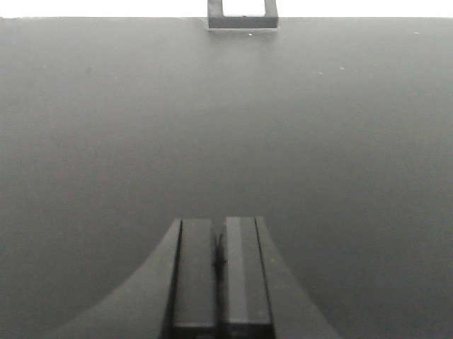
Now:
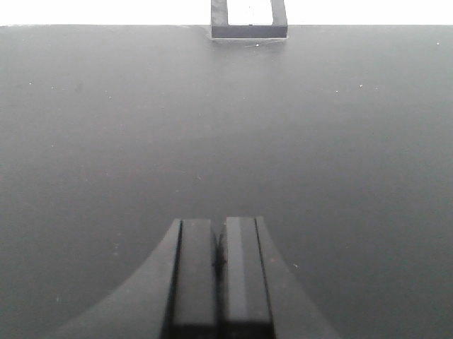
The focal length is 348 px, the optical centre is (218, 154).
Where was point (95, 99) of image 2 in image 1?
[104, 80]
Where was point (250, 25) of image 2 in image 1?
[244, 16]
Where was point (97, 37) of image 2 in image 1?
[103, 28]
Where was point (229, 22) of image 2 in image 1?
[224, 14]
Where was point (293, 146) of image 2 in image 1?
[279, 116]
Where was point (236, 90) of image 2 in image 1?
[230, 72]
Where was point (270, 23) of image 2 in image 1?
[262, 15]
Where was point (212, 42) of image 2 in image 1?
[209, 32]
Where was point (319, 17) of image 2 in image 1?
[309, 10]
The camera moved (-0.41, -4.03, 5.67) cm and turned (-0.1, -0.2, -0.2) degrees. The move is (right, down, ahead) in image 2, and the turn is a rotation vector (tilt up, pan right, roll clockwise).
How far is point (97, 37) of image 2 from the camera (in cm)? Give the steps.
In image 1: (103, 28)
Lens distortion: small
With the camera's turn undone = (103, 28) rotated by (0.1, 0.2, 0.2) degrees = (105, 27)
Parallax in y = 27 - 37 = -10 px
Pixels from centre = 27 - 154 = -127 px
Depth = (focal length * move down - pixels from centre * move ahead) / parallax = (348 * (-4.03) - (-127) * 5.67) / (-10) = (-1402.44 - (-720.09)) / (-10) = -682.35 / (-10) = 68.2 cm
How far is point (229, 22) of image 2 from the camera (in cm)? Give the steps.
In image 1: (224, 14)
Lens distortion: small
With the camera's turn undone = (224, 14) rotated by (0.1, 0.2, 0.2) degrees = (226, 13)
Parallax in y = 13 - 22 = -9 px, too small to triangulate
Estimated depth ≈ 67.3 cm
